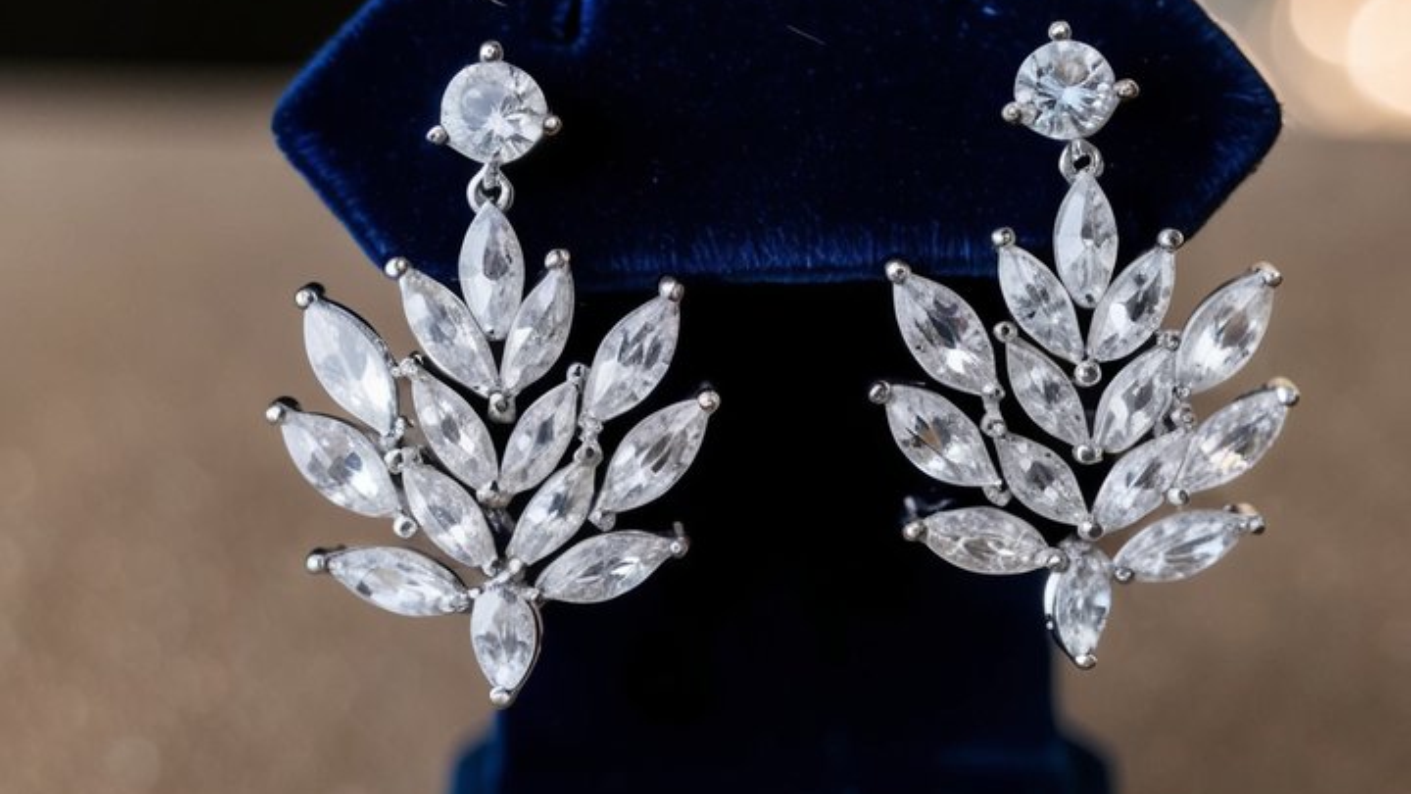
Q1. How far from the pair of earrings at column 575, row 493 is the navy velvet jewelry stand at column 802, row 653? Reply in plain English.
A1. Measured point to point, the navy velvet jewelry stand at column 802, row 653 and the pair of earrings at column 575, row 493 are 2.4 cm apart.

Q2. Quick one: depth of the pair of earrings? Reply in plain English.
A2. The depth of the pair of earrings is 19.2 cm.

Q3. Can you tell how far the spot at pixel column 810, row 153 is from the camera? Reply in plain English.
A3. In camera coordinates, the spot at pixel column 810, row 153 has a depth of 19.4 cm.

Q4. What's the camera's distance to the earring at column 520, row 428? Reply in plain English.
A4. The estimated depth of the earring at column 520, row 428 from the camera is 19.1 cm.

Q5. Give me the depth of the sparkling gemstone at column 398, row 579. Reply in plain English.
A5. The estimated depth of the sparkling gemstone at column 398, row 579 from the camera is 19.3 cm.

